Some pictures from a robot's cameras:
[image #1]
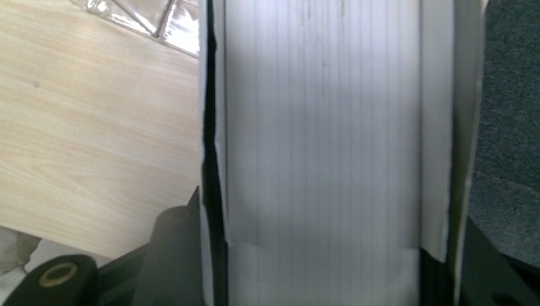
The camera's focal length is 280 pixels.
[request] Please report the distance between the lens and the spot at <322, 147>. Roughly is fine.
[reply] 6cm
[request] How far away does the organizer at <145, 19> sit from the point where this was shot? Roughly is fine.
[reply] 26cm
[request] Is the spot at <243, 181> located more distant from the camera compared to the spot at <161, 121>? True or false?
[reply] false
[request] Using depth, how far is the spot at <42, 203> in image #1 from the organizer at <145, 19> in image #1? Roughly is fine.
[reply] 21cm
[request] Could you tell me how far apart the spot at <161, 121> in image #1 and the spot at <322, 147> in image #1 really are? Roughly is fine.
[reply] 25cm
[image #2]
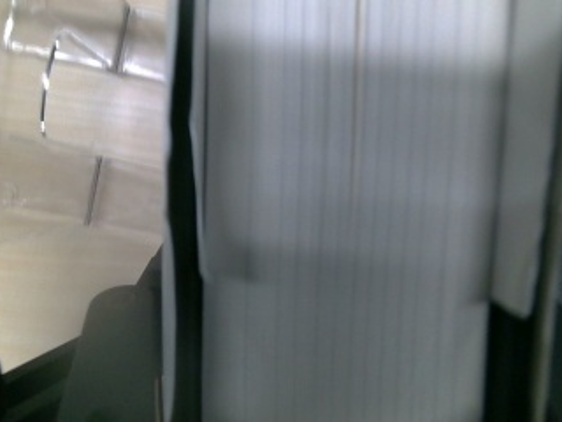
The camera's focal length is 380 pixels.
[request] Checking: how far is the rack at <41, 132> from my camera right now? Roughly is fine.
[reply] 24cm
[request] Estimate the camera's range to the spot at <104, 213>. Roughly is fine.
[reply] 25cm
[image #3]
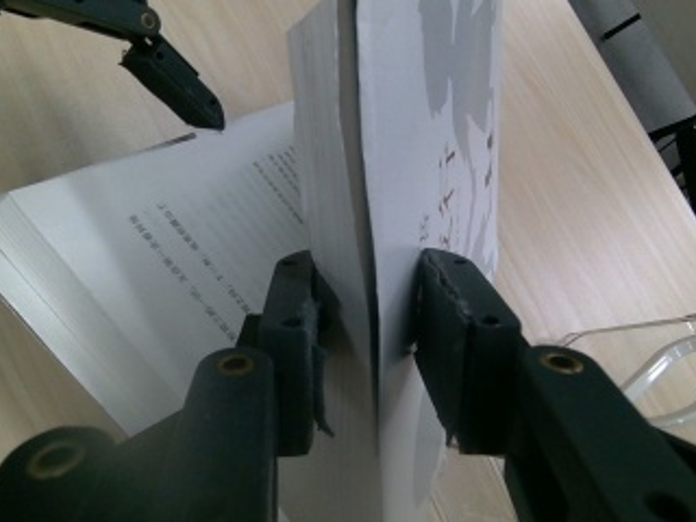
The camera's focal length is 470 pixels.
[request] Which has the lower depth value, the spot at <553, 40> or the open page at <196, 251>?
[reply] the open page at <196, 251>
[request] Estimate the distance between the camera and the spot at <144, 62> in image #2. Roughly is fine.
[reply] 24cm
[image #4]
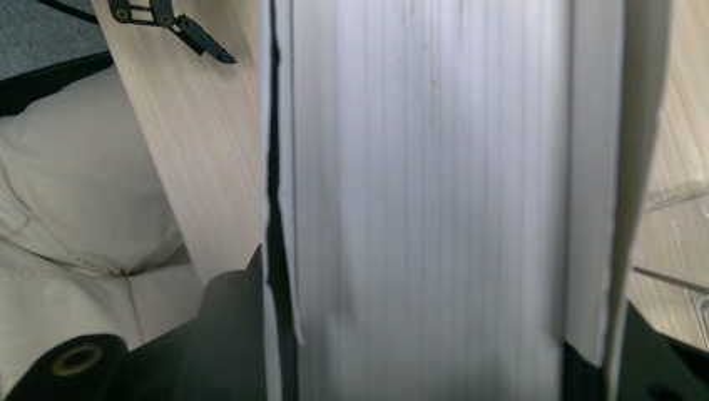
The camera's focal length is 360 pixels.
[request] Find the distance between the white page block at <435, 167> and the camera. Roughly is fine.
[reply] 6cm
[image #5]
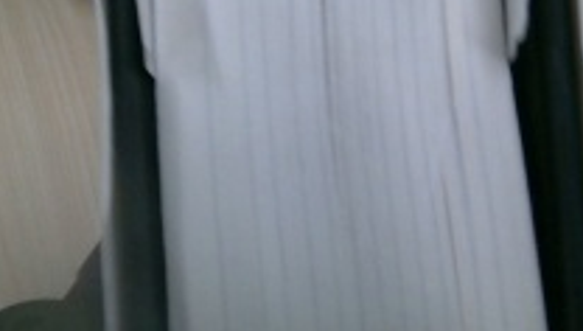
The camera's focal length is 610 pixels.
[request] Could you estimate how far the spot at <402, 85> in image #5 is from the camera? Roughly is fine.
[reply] 7cm
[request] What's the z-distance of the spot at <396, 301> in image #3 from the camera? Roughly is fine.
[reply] 9cm
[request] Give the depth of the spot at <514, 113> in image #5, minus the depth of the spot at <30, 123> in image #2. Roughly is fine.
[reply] -16cm
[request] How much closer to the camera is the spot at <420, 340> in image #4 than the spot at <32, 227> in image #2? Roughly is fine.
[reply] 18cm
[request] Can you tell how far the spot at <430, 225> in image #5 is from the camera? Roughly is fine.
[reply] 7cm
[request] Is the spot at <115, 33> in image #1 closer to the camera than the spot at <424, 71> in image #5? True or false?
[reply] false
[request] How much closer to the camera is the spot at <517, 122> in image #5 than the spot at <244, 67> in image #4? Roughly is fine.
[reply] 19cm
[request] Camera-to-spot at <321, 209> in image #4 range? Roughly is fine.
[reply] 6cm
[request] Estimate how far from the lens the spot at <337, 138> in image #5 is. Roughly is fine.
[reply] 7cm
